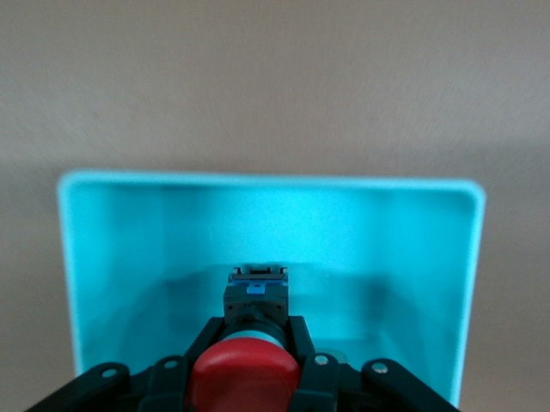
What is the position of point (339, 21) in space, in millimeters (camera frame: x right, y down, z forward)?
(31, -94, 165)

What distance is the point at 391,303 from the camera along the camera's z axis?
0.18m

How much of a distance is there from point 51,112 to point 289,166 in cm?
13.1

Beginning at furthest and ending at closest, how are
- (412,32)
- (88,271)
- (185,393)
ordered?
(412,32)
(88,271)
(185,393)

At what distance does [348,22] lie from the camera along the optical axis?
6.51 inches

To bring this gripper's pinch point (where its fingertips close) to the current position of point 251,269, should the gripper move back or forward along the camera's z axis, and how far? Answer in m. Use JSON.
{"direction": "forward", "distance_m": 0.023}

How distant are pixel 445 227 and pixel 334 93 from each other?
0.284ft

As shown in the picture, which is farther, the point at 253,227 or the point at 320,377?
the point at 253,227

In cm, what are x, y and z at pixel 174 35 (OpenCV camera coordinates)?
(-5.3, -8.9, 16.9)

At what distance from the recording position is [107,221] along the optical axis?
13.5 cm

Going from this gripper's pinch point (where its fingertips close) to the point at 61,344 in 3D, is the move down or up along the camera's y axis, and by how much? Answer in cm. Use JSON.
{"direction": "down", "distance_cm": 2.0}

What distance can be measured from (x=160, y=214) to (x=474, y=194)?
0.15m

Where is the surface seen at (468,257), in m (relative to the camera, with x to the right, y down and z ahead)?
(0.067, 0.017, 0.116)

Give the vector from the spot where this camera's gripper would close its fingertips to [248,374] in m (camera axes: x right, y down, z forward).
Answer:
(0.001, -0.009, -0.058)

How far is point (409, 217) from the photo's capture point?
16.3 cm

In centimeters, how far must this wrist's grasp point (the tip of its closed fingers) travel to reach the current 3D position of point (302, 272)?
4.3

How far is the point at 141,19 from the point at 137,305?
0.14 meters

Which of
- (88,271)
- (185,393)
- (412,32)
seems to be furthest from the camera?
(412,32)

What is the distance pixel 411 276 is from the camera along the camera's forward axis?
15.9 cm

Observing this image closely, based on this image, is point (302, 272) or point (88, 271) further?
point (302, 272)

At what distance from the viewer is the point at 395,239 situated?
0.581 feet

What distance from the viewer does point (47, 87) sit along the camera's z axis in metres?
0.17

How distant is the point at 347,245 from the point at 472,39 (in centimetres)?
12.2

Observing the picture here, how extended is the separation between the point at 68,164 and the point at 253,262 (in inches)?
4.52

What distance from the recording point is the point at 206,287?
0.19 meters

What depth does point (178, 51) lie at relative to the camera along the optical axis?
0.557ft
